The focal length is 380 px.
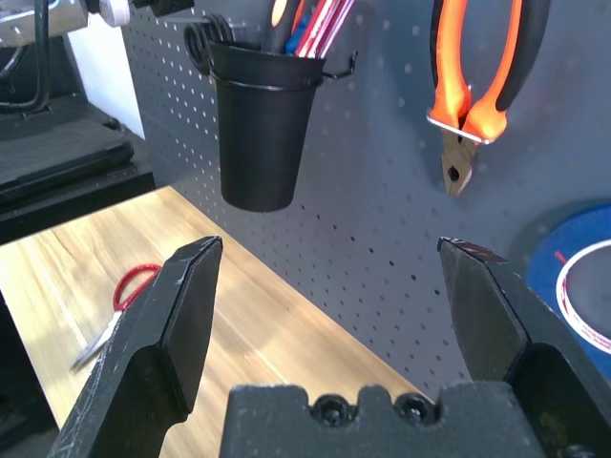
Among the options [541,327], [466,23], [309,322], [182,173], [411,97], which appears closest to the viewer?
[541,327]

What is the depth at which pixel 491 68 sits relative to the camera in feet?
0.757

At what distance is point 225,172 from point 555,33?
224 millimetres

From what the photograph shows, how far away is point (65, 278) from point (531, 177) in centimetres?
54.0

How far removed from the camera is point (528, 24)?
16.6 centimetres

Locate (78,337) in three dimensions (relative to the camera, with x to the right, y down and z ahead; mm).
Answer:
(-255, 128, 430)

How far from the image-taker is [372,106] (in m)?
0.305

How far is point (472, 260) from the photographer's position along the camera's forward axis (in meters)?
0.103

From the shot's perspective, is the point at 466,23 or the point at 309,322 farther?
the point at 309,322

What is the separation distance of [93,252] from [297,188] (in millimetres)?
333

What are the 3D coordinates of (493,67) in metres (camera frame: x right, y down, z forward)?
(0.117, -0.097, 0.230)

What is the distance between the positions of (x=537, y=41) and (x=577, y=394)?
0.537ft

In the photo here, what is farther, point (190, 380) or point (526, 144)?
point (526, 144)

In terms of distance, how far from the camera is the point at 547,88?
0.701ft

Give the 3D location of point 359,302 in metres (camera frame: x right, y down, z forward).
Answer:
(0.063, 0.084, 0.417)

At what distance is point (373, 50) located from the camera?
0.934 ft

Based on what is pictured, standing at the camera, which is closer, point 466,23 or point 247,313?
point 466,23

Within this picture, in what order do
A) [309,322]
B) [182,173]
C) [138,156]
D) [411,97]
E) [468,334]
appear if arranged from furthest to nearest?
[138,156], [182,173], [309,322], [411,97], [468,334]

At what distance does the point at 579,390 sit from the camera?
0.068m

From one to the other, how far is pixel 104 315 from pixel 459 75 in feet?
1.485

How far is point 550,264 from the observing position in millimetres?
237

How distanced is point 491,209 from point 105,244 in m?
0.520

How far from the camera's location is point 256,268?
0.540m
